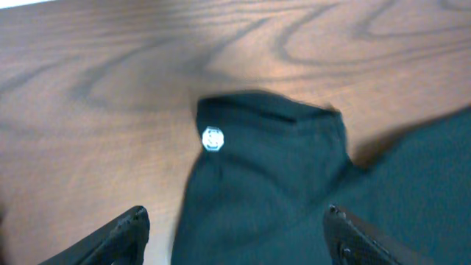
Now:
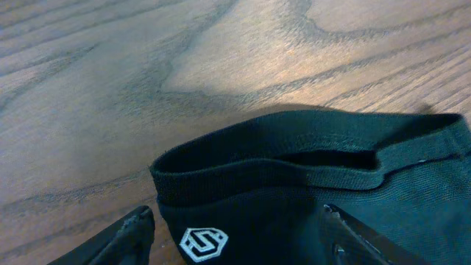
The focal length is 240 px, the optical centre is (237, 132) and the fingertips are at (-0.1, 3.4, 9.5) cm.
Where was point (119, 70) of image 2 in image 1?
[181, 55]
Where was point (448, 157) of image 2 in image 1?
[330, 130]
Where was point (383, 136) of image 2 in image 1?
[303, 114]
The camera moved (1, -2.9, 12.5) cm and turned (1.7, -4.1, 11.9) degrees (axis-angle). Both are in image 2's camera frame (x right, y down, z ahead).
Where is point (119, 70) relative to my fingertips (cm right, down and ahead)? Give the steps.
Match in image 1: (181, 55)
Lens distortion: small
With the camera's turn undone = (181, 55) rotated by (-1.7, 4.1, -11.9) degrees = (186, 75)
Shift in x = 186 - 119 = 67 px
Pixels from centre = 186 - 237 = -51 px
Depth = (focal length × move right - pixels from centre × move ahead) / shift = (240 × 1 - (-51) × 12.5) / 67 = (240 - (-637.5)) / 67 = 877.5 / 67 = 13.1 cm
Right of the camera = (x - centre x) × depth / focal length = (119 - 237) × 13.1 / 240 = -6.4 cm
Down from the camera = (y - centre y) × depth / focal length = (70 - 132) × 13.1 / 240 = -3.4 cm
Offset = (right, down, depth) - fingertips = (-6.4, -3.4, 13.1) - (-0.1, 3.4, 9.5) = (-6.3, -6.8, 3.6) cm
Would closing now pinch that exact spot? no
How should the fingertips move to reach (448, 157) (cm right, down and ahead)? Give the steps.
Match in image 1: (330, 130)
Lens distortion: small
With the camera's turn undone = (330, 130) rotated by (-1.7, 4.1, -11.9) degrees = (348, 116)
Shift in x = 348 - 448 = -100 px
Pixels from centre = 348 - 237 = 111 px
Depth = (focal length × move right - pixels from centre × move ahead) / shift = (240 × 1 - 111 × 12.5) / (-100) = (240 - 1387.5) / (-100) = -1147.5 / (-100) = 11.5 cm
Right of the camera ≈ 10.3 cm
Down from the camera ≈ 1.2 cm
Offset = (right, down, depth) - fingertips = (10.3, 1.2, 11.5) - (-0.1, 3.4, 9.5) = (10.4, -2.2, 2.0) cm
Would closing now pinch that exact spot? no
